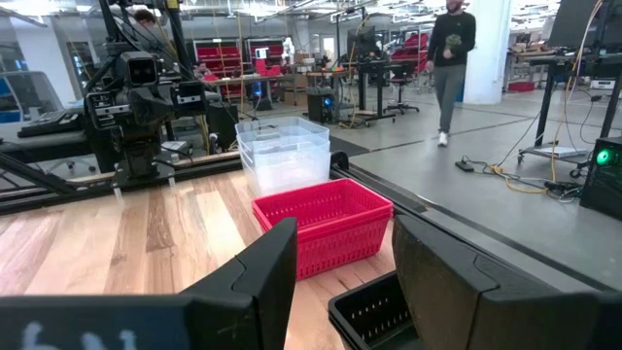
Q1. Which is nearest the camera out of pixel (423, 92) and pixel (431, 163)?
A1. Of pixel (431, 163) and pixel (423, 92), the one nearer the lens is pixel (431, 163).

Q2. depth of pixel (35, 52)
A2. Pixel (35, 52) sits 3.65 m from the camera.

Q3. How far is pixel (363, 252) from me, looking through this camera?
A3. In camera coordinates, pixel (363, 252) has a depth of 0.40 m.

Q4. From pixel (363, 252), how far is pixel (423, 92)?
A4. Measured in 3D, the distance from pixel (363, 252) to pixel (423, 92) is 6.01 m.

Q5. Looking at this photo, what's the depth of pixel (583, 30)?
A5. In camera coordinates, pixel (583, 30) has a depth of 2.27 m.

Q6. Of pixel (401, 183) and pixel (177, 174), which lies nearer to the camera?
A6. Of pixel (401, 183) and pixel (177, 174), the one in front from the camera's view is pixel (177, 174).

